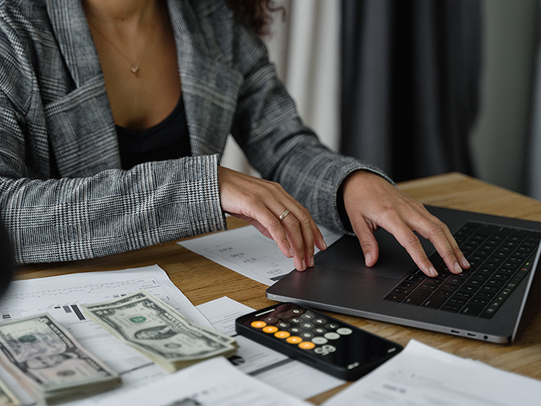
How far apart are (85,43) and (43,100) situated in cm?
12

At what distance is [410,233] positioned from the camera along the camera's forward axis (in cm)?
74

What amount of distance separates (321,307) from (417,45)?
161cm

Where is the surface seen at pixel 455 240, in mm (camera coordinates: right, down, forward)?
(274, 56, 806)

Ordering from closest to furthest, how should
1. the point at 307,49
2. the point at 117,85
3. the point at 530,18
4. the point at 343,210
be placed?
the point at 343,210
the point at 117,85
the point at 307,49
the point at 530,18

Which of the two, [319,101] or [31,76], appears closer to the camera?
[31,76]

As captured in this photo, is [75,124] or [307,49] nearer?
[75,124]

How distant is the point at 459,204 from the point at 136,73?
691mm

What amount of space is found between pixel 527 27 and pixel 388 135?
90cm

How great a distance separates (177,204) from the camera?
76 centimetres

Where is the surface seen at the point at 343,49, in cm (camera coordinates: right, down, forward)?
(27, -56, 201)

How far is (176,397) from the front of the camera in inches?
17.3

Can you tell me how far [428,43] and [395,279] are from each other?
1.50 meters

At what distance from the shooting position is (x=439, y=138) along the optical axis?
205cm

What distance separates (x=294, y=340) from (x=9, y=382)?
10.1 inches

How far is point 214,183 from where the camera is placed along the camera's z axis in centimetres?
76

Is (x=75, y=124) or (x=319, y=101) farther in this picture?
(x=319, y=101)

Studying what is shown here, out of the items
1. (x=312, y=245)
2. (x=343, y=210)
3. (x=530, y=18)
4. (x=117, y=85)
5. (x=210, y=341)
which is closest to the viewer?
(x=210, y=341)

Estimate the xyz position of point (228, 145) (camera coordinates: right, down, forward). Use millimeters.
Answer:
(-149, -205, 1944)

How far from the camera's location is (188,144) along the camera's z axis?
3.64 ft

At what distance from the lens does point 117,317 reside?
1.90ft

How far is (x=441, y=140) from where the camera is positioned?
6.77ft

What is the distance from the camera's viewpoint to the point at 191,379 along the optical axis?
1.51 ft
